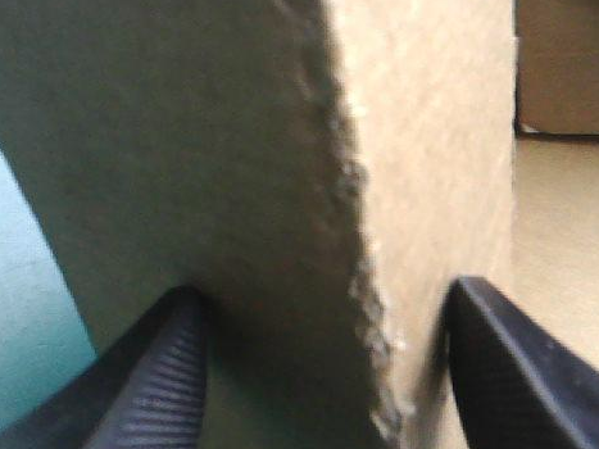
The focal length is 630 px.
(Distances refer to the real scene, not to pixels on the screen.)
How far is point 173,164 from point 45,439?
4.3 cm

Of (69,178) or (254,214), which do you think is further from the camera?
(69,178)

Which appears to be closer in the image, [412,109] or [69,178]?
[412,109]

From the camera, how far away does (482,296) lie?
107 mm

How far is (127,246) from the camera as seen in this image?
129mm

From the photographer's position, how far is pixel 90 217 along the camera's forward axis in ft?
0.44

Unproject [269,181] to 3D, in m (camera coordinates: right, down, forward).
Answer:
(-0.004, -0.006, 0.086)

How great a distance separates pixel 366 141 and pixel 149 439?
49 mm

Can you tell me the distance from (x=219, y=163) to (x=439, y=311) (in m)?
0.05

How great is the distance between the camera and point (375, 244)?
8.4 cm

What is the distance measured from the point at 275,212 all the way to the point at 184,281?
0.04 metres

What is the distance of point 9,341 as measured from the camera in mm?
337

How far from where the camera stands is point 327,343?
0.10 m

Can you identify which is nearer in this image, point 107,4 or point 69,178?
point 107,4

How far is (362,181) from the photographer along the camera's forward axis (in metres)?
0.08

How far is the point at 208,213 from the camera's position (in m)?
0.10

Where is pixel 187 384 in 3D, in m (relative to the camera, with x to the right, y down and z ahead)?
(-0.018, 0.026, 0.108)

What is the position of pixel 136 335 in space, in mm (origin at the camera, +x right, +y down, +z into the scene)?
(-24, 16, 99)

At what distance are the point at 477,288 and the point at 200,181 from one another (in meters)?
0.05

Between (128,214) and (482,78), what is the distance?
0.07m

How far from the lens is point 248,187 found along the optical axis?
90 millimetres
